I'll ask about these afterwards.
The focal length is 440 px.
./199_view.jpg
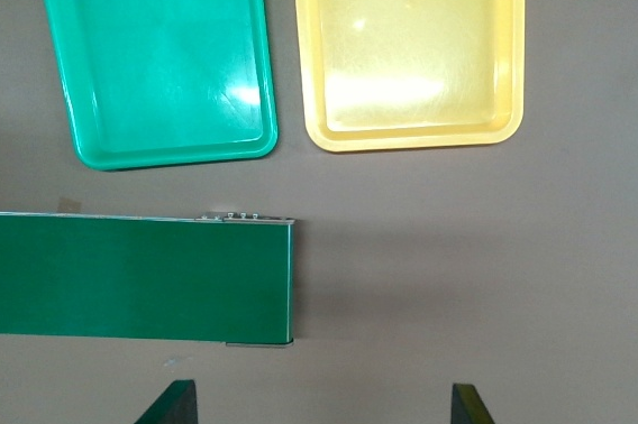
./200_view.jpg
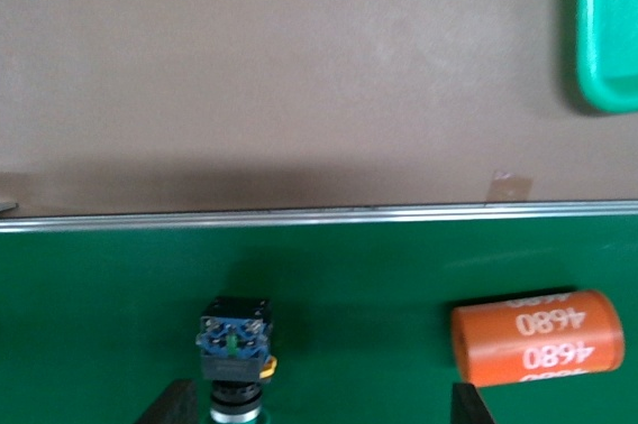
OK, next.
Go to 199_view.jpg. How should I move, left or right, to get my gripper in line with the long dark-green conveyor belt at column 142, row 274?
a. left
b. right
a

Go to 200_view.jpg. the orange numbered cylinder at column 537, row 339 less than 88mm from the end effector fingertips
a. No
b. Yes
a

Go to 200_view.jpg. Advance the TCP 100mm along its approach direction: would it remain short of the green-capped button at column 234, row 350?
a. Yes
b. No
b

